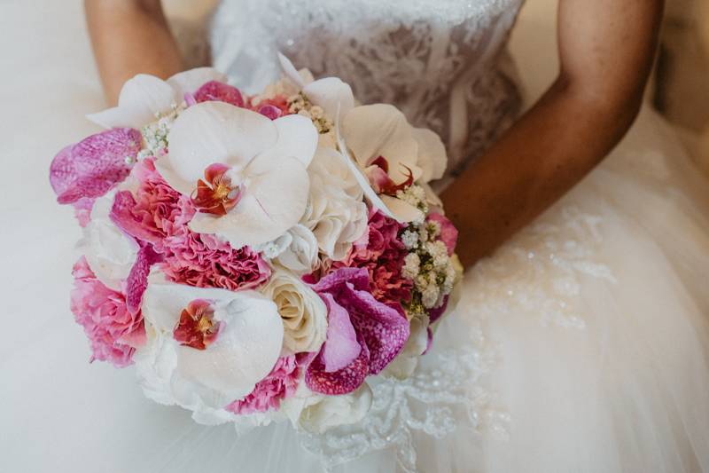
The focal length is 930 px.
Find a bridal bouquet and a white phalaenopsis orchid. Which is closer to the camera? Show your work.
Bridal bouquet: pixel (259, 245), depth ~ 52.3 cm
White phalaenopsis orchid: pixel (375, 143), depth ~ 60.0 cm
Depths: 52.3 < 60.0
Closer to the camera: bridal bouquet
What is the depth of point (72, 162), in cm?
60.2
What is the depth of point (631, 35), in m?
0.76
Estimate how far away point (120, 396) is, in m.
0.65
